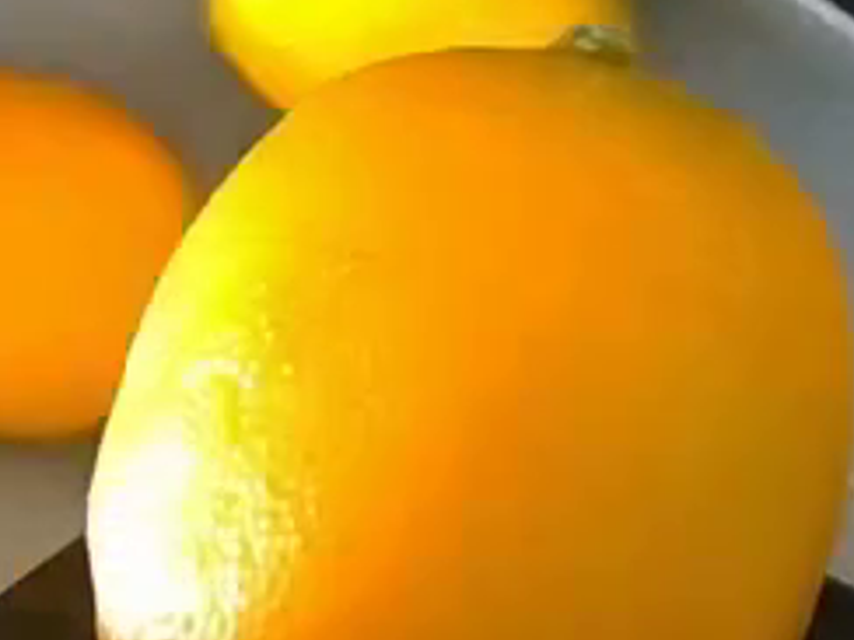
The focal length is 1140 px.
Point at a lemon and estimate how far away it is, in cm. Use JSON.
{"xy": [467, 473], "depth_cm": 6.4}
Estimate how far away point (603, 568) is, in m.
0.065
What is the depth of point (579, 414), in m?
0.065
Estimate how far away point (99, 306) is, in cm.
18.4
